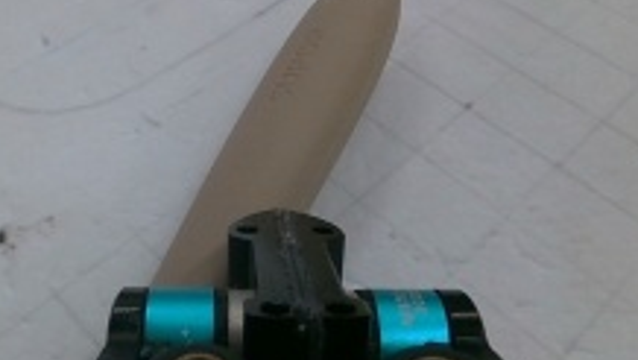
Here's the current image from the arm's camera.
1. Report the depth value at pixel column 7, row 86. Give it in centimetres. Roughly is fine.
I'd estimate 14 centimetres.
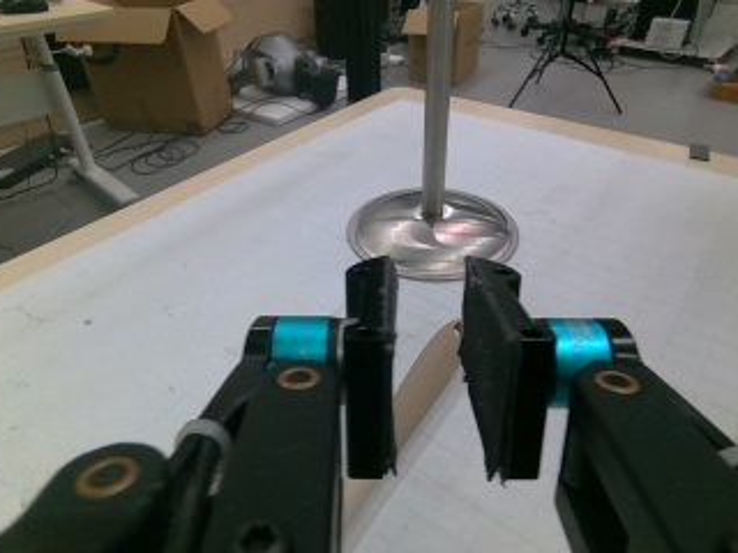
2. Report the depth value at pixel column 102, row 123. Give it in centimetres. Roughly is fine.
I'd estimate 243 centimetres.
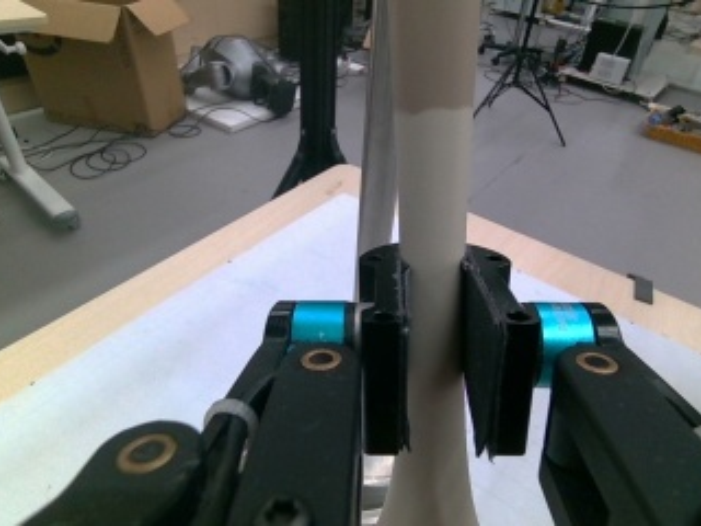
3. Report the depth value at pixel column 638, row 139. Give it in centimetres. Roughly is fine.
I'd estimate 251 centimetres.
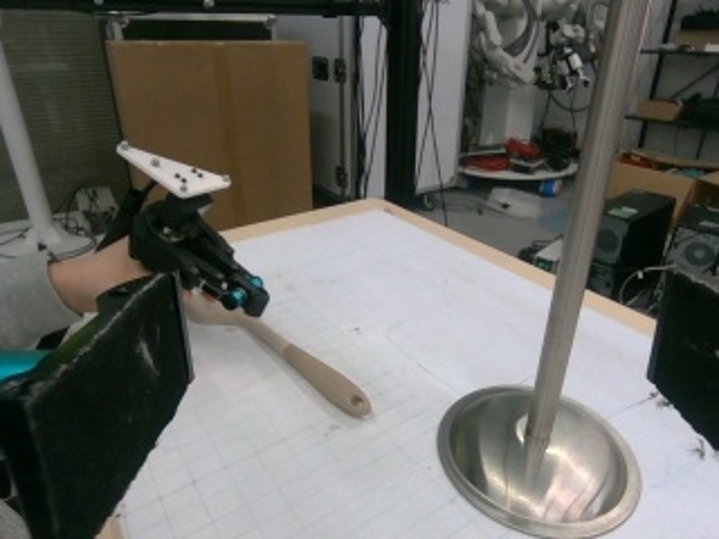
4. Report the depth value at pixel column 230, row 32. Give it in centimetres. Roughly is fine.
I'd estimate 219 centimetres.
